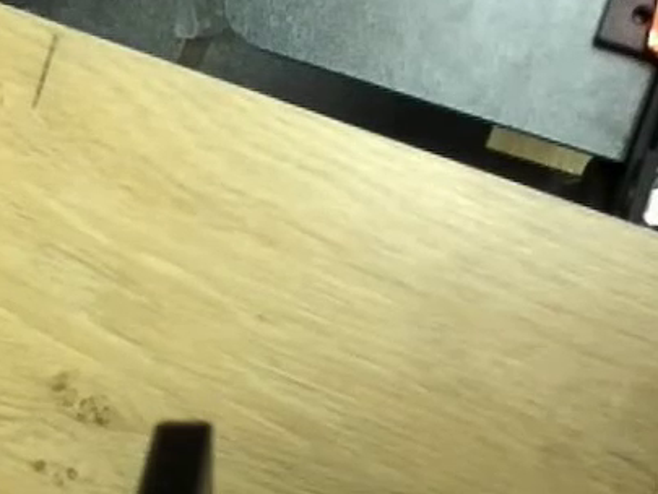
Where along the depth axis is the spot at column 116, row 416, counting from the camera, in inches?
approximately 15.7 in
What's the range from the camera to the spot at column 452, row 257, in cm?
approximately 38.5 cm
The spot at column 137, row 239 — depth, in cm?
approximately 39.6 cm
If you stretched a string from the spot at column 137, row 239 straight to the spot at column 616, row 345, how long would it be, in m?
approximately 0.159 m
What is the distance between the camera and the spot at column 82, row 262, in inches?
approximately 15.7 in
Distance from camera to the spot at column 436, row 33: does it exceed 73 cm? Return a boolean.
false
